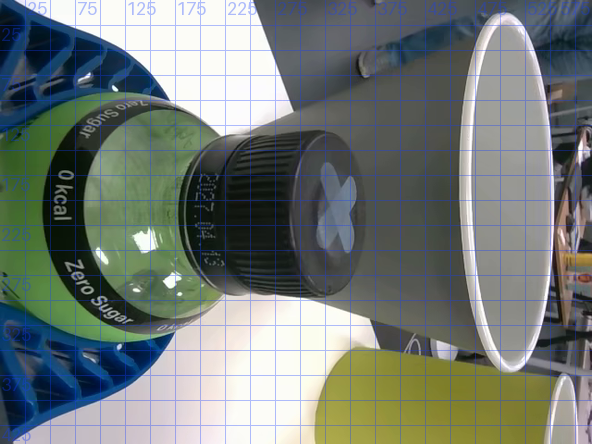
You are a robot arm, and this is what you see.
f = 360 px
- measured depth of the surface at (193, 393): 12.2 in
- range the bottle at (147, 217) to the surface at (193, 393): 10.9 in
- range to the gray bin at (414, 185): 6.7 in
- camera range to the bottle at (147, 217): 3.3 in
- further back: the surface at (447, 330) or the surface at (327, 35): the surface at (327, 35)
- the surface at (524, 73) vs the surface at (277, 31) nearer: the surface at (524, 73)
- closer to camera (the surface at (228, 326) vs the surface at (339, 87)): the surface at (228, 326)
